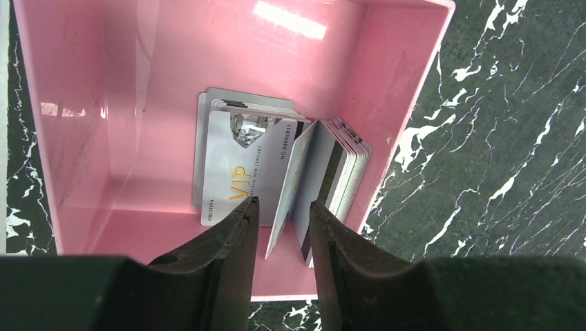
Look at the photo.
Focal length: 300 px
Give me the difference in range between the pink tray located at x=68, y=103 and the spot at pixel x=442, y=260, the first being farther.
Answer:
About 9.4cm
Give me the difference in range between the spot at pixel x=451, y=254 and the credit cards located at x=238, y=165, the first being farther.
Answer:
About 12.1cm
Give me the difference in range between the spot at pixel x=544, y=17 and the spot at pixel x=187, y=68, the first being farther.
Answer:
About 3.5cm
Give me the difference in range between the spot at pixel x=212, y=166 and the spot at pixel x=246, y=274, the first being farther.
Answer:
About 8.3cm
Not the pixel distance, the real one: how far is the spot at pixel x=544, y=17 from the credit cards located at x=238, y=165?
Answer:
About 23.5cm
